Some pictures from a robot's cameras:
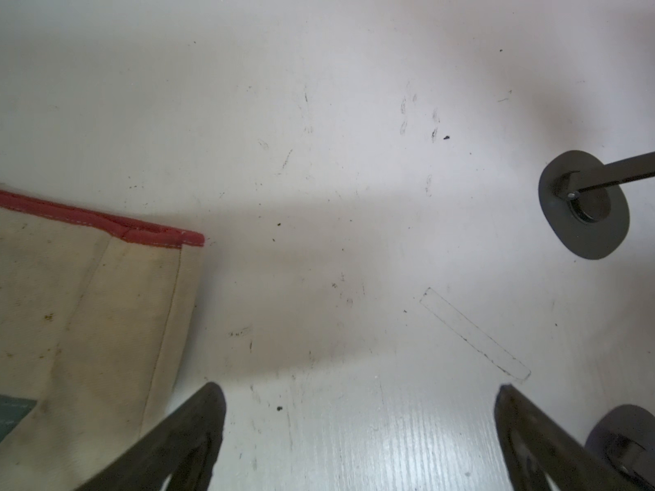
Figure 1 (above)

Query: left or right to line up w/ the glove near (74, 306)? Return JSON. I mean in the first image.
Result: {"value": "left"}
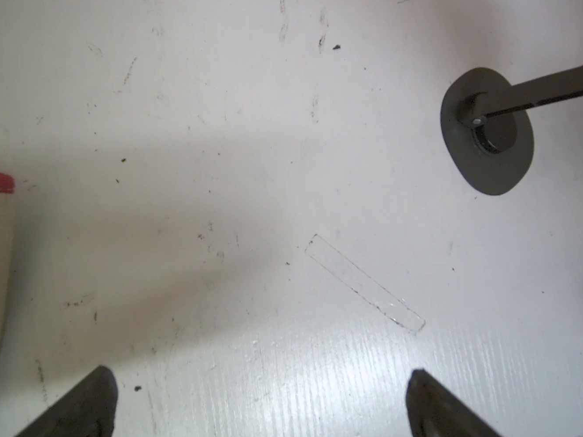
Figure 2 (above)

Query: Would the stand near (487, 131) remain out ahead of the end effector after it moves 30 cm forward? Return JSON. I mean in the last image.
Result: {"value": false}
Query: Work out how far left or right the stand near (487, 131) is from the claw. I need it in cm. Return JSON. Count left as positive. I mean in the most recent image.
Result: {"left_cm": -15.5}
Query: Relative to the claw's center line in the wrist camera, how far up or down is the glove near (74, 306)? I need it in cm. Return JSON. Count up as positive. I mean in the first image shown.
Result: {"up_cm": 0.3}
